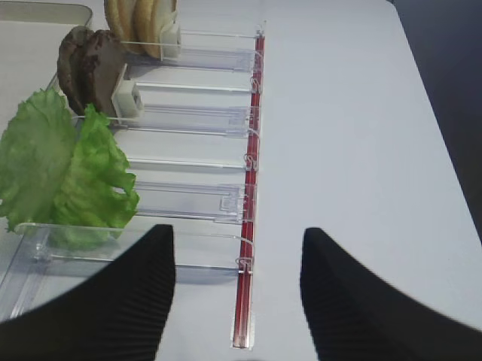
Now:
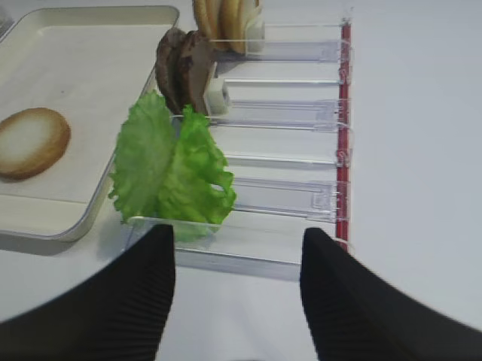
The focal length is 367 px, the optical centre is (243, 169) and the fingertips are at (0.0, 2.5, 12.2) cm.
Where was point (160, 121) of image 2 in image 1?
[58, 120]
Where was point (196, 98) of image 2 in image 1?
[103, 99]
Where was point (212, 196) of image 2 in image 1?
[113, 199]
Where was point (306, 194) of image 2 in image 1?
[214, 197]
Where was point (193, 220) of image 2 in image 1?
[93, 225]
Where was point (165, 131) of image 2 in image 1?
[64, 131]
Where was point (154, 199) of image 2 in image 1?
[49, 205]
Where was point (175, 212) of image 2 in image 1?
[72, 218]
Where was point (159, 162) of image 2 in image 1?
[55, 165]
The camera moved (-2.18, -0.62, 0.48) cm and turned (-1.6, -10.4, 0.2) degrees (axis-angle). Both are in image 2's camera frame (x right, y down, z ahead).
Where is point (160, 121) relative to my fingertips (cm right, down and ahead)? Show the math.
Match in image 1: (58, 120)
Lens distortion: small
With the camera's turn undone = (58, 120) rotated by (1.6, 10.4, -0.2) degrees = (135, 114)
Disparity in x = 135 - 160 = -25 px
Pixels from centre = 135 - 243 = -108 px
Depth = (focal length * move right - pixels from centre * move ahead) / disparity = (367 * (-2.18) - (-108) * 0.48) / (-25) = (-800.06 - (-51.84)) / (-25) = -748.22 / (-25) = 29.9 cm
Right of the camera = (x - centre x) * depth / focal length = (160 - 243) * 29.9 / 367 = -6.8 cm
Down from the camera = (y - centre y) * depth / focal length = (121 - 169) * 29.9 / 367 = -3.9 cm
From the fingertips = (right, down, depth) - fingertips = (-6.8, -3.9, 29.9) - (0.0, 2.5, 12.2) = (-6.8, -6.4, 17.7) cm
Between the fingers? no
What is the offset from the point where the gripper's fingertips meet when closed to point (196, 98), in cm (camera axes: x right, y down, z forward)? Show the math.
Match in image 1: (103, 99)
Lens distortion: small
With the camera's turn undone = (103, 99) rotated by (1.6, 10.4, -0.2) degrees = (174, 92)
Disparity in x = 174 - 196 = -22 px
Pixels from centre = 174 - 243 = -69 px
Depth = (focal length * move right - pixels from centre * move ahead) / disparity = (367 * (-2.18) - (-69) * 0.48) / (-22) = (-800.06 - (-33.12)) / (-22) = -766.94 / (-22) = 34.9 cm
Right of the camera = (x - centre x) * depth / focal length = (196 - 243) * 34.9 / 367 = -4.5 cm
Down from the camera = (y - centre y) * depth / focal length = (98 - 169) * 34.9 / 367 = -6.8 cm
From the fingertips = (right, down, depth) - fingertips = (-4.5, -6.8, 34.9) - (0.0, 2.5, 12.2) = (-4.5, -9.3, 22.7) cm
Between the fingers? no
